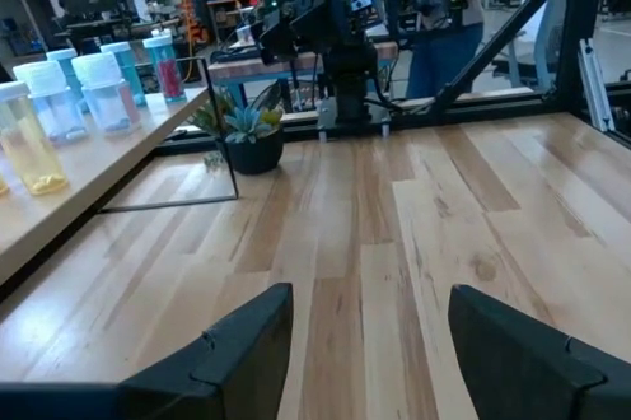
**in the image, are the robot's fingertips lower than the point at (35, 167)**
yes

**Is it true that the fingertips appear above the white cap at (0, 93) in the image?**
no

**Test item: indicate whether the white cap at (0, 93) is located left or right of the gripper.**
left

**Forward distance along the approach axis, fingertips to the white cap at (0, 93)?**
14.9 cm

